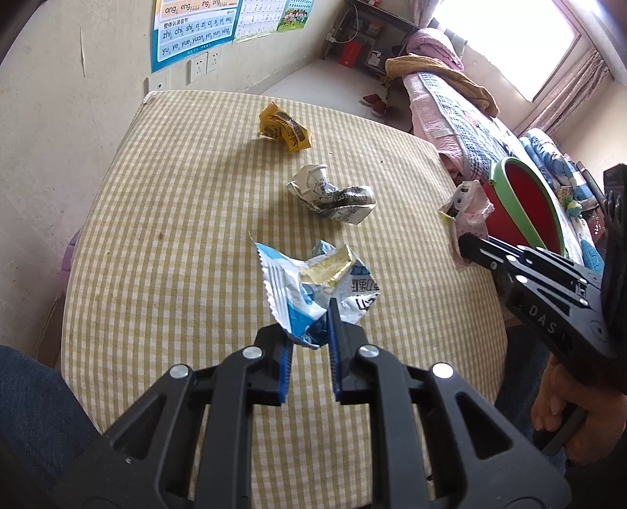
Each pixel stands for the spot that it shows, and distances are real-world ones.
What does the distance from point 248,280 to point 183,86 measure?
719mm

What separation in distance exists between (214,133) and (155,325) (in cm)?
23.2

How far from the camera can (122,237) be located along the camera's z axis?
0.559ft

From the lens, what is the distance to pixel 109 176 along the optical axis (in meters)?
0.188

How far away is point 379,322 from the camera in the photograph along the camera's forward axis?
21.3cm

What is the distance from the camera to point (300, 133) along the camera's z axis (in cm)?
26.2

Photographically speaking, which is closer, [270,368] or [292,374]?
[270,368]

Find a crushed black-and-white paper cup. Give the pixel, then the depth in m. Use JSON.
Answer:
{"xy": [333, 195], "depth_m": 0.221}

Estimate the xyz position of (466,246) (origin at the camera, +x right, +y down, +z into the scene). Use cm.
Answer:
(11.4, 0.1, 15.2)

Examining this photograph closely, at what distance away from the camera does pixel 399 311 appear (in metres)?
0.226

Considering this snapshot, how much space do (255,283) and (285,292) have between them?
0.103 meters

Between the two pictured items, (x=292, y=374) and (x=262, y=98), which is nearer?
(x=292, y=374)

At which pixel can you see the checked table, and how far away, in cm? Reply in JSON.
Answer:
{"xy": [157, 235], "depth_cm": 18.4}

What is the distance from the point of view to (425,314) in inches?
9.21

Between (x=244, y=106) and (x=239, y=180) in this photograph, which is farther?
(x=244, y=106)

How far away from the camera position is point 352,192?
23.1 cm

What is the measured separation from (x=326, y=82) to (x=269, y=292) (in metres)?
1.818

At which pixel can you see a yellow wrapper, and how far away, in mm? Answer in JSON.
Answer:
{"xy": [283, 128], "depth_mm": 252}

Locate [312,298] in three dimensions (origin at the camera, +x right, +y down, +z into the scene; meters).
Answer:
(0.000, 0.023, 0.106)

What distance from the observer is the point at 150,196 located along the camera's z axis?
197mm

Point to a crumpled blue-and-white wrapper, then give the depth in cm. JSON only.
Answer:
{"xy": [313, 289], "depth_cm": 10.8}
